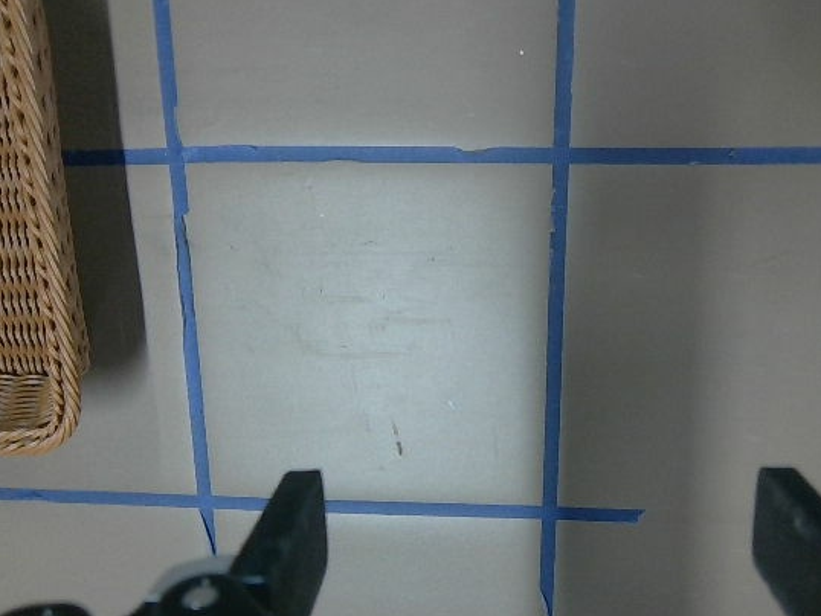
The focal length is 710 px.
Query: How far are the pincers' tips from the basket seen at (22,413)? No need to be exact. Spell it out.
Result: forty centimetres
